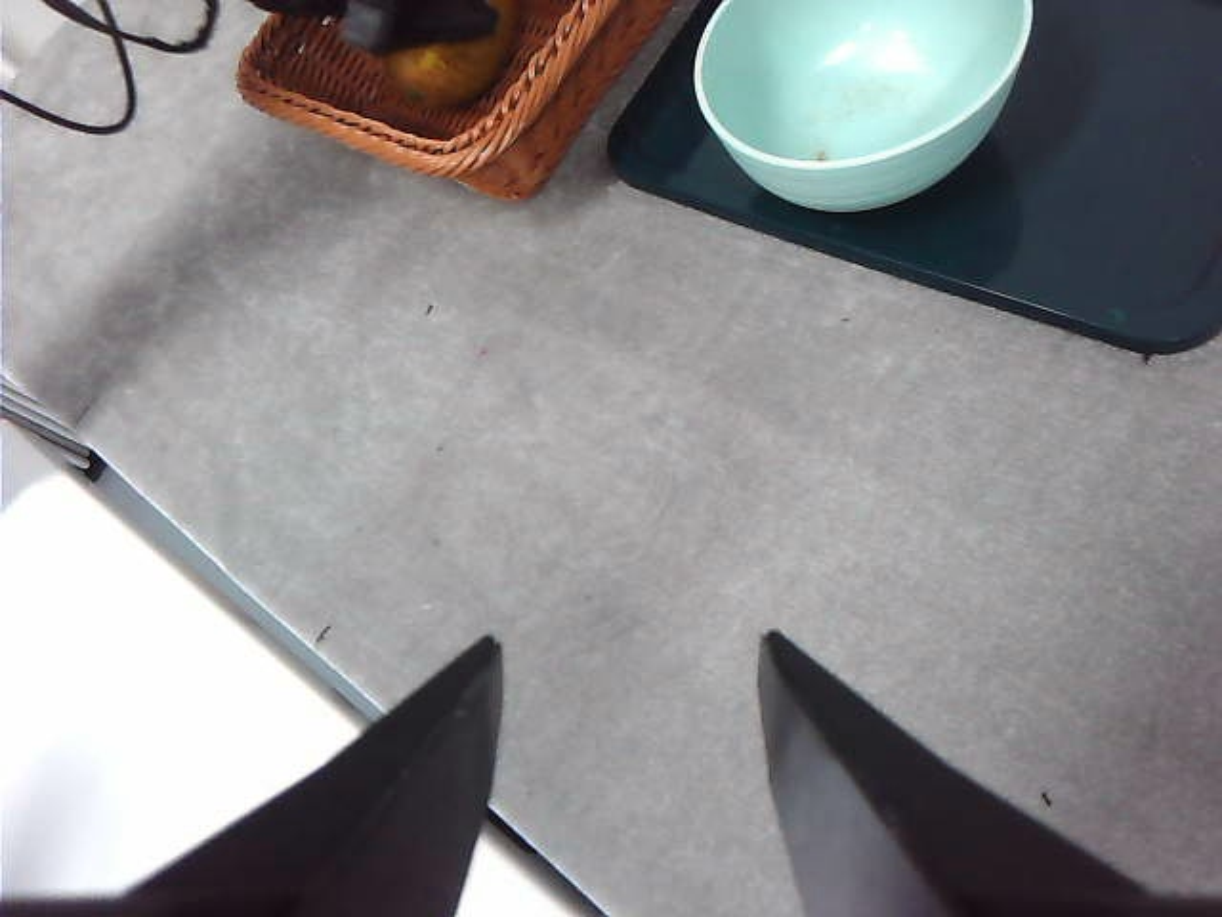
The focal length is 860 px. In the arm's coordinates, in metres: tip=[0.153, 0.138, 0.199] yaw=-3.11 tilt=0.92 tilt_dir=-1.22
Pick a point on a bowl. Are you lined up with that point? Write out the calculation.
Bowl: at (846, 104)
Spot straight below the gripper: (839, 803)
Offset right in the picture ≈ 0.035 m
Offset up in the picture ≈ 0.279 m
Picture right, in the arm's axes = (cos(yaw), sin(yaw)) = (cos(-3.11), sin(-3.11)) = (-1.000, -0.032)
Picture up, in the arm's axes = (-sin(yaw), cos(yaw)) = (0.032, -1.000)
Move = offset right × picture right + offset up × picture up = 0.035 × (-1.000, -0.032) + 0.279 × (0.032, -1.000) = (-0.026, -0.280) m
Goal = tip + move = (0.153, 0.138) + (-0.026, -0.280) = (0.127, -0.142) m
Distance to move = √((-0.026)² + (-0.280)²) = 0.281 m
Lined up (within 0.02 m)? 0.281 ≥ 0.02, so no
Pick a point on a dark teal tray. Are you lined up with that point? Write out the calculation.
Dark teal tray: at (1079, 224)
Spot straight below the gripper: (839, 803)
Offset right in the picture ≈ 0.109 m
Offset up in the picture ≈ 0.195 m
Picture right, in the arm's axes = (cos(yaw), sin(yaw)) = (cos(-3.11), sin(-3.11)) = (-1.000, -0.032)
Picture up, in the arm's axes = (-sin(yaw), cos(yaw)) = (0.032, -1.000)
Move = offset right × picture right + offset up × picture up = 0.109 × (-1.000, -0.032) + 0.195 × (0.032, -1.000) = (-0.103, -0.198) m
Goal = tip + move = (0.153, 0.138) + (-0.103, -0.198) = (0.050, -0.060) m
Distance to move = √((-0.103)² + (-0.198)²) = 0.223 m
Lined up (within 0.02 m)? 0.223 ≥ 0.02, so no
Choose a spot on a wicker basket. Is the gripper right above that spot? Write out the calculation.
Wicker basket: at (302, 75)
Spot straight below the gripper: (839, 803)
Offset right in the picture ≈ -0.236 m
Offset up in the picture ≈ 0.365 m
Picture right, in the arm's axes = (cos(yaw), sin(yaw)) = (cos(-3.11), sin(-3.11)) = (-1.000, -0.032)
Picture up, in the arm's axes = (-sin(yaw), cos(yaw)) = (0.032, -1.000)
Move = offset right × picture right + offset up × picture up = -0.236 × (-1.000, -0.032) + 0.365 × (0.032, -1.000) = (0.248, -0.357) m
Goal = tip + move = (0.153, 0.138) + (0.248, -0.357) = (0.401, -0.219) m
Distance to move = √(0.248² + (-0.357)²) = 0.435 m
Lined up (within 0.02 m)? 0.435 ≥ 0.02, so no
